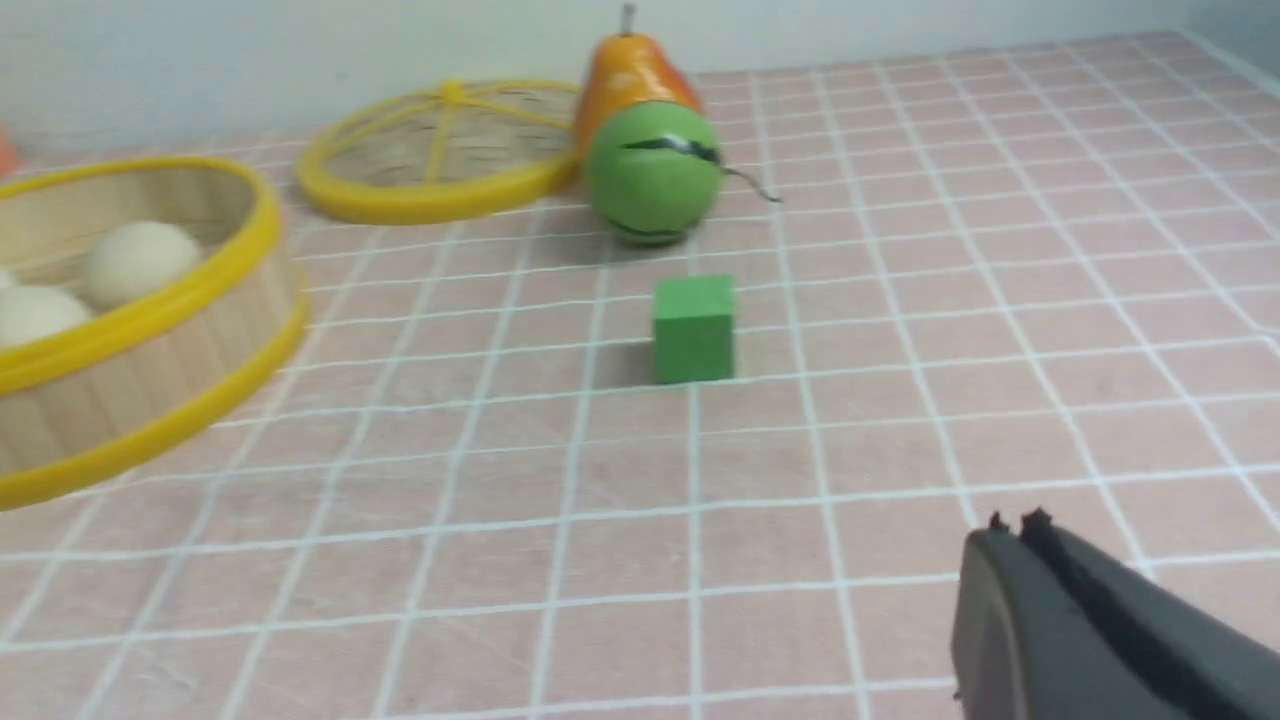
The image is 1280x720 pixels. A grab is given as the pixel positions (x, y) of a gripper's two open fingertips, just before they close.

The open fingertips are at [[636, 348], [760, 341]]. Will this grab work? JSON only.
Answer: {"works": true}

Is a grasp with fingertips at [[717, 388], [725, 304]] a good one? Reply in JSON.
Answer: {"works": true}

